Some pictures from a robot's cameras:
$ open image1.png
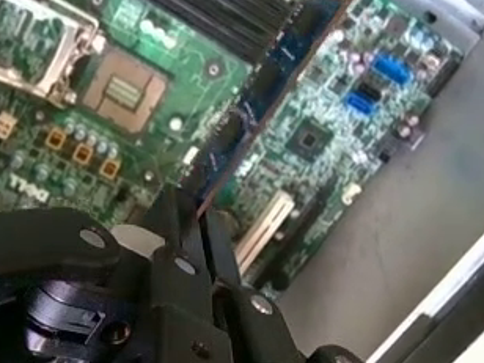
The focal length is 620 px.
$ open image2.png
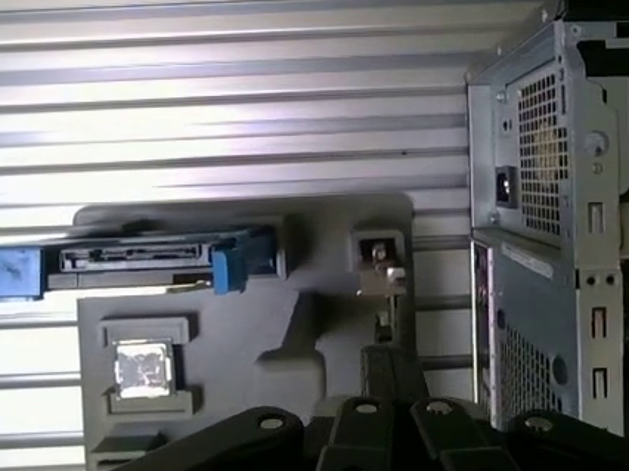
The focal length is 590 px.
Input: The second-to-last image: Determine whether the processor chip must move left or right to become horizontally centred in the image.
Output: right
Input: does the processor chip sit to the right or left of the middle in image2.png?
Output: left
